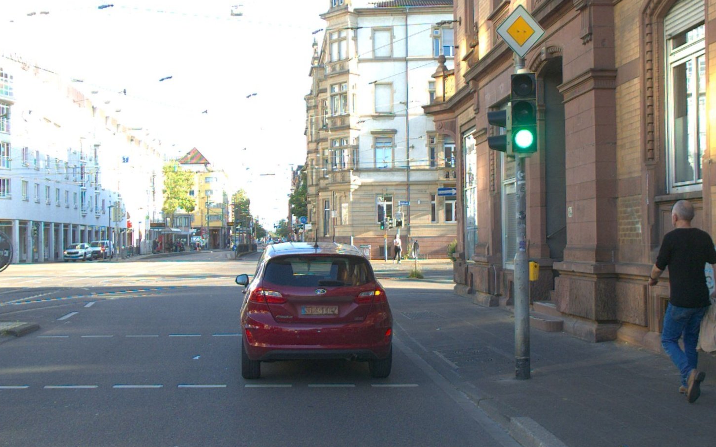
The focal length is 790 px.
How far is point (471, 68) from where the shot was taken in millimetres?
17262

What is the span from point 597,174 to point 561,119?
10.1ft

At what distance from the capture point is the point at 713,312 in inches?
281

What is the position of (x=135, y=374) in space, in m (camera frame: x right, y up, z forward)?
(-2.58, -1.66, 9.10)

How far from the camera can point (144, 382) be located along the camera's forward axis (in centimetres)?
854

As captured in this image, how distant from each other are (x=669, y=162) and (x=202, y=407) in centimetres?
639

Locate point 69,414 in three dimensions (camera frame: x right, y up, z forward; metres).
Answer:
(-2.56, -1.61, 6.95)

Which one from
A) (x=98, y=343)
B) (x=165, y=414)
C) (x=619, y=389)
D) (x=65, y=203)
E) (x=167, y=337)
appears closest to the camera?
(x=165, y=414)

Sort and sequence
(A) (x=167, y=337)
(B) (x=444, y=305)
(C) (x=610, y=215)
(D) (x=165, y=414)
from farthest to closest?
(B) (x=444, y=305), (A) (x=167, y=337), (C) (x=610, y=215), (D) (x=165, y=414)

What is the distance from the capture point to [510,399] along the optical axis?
298 inches

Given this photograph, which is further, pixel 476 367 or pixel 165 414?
pixel 476 367

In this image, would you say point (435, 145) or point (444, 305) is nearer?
point (444, 305)

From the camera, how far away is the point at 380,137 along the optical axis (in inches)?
2332

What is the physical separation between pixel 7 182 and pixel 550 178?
2321 inches

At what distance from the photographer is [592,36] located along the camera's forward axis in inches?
433

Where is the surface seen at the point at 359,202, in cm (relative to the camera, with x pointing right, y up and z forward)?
(15, 147, 5918)

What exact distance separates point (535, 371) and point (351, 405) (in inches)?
99.3

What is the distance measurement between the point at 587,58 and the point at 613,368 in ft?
14.5

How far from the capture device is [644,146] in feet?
33.4

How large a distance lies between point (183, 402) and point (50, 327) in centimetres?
686

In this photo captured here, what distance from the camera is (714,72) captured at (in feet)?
28.0

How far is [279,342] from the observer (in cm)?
805
